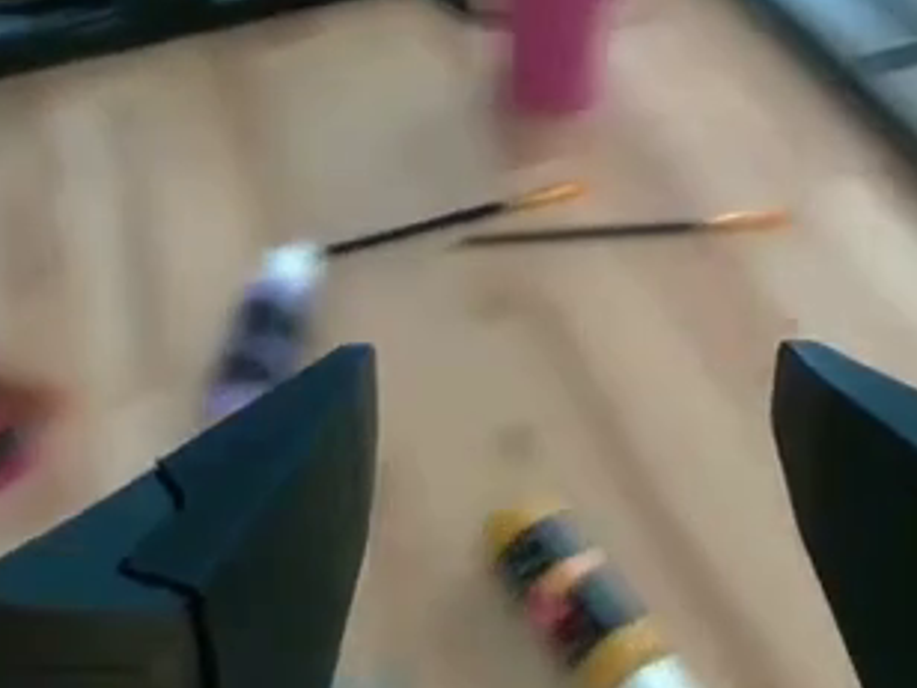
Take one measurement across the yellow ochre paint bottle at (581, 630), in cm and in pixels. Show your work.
Physical size ≈ 3.3 cm
Edges: (554, 650), (629, 597)
Size in pixels = √((629 - 554)² + (650 - 597)²) = 92 px
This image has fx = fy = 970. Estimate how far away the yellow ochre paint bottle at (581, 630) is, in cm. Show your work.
Distance from the camera = focal length · physical size / size in pixels = 970 · 3.3 / 92 = 34.8 cm
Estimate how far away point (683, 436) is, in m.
0.432
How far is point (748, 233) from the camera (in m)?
0.517
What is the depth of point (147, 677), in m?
0.052
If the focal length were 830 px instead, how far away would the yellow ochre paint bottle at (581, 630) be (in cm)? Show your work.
Distance from the camera = focal length · physical size / size in pixels = 830 · 3.3 / 92 = 29.8 cm
